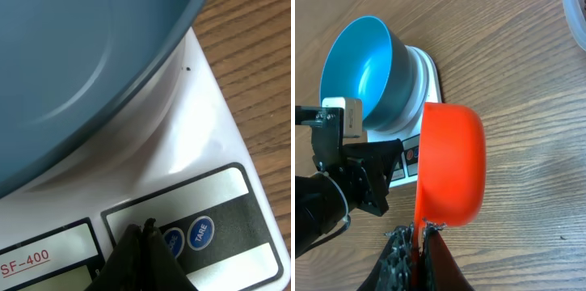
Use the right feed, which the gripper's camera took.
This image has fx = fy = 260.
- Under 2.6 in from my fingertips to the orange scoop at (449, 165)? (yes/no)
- Yes
